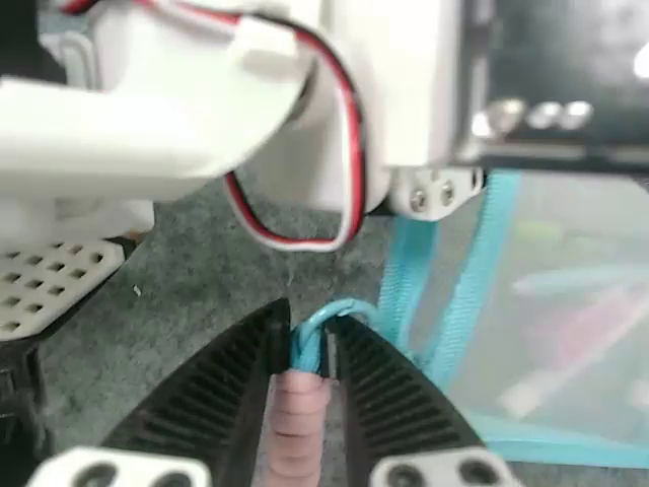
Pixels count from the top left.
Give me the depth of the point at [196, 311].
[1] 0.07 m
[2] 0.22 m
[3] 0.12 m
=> [2]
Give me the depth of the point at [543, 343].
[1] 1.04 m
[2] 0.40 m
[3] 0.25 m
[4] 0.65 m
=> [3]
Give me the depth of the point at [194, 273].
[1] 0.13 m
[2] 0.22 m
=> [2]
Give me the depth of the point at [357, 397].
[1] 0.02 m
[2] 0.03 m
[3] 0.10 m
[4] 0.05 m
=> [3]
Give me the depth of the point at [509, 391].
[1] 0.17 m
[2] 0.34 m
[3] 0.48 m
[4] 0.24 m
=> [4]
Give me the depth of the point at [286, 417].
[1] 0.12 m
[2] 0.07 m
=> [1]
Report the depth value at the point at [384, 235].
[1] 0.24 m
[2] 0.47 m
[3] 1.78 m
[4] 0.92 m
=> [1]
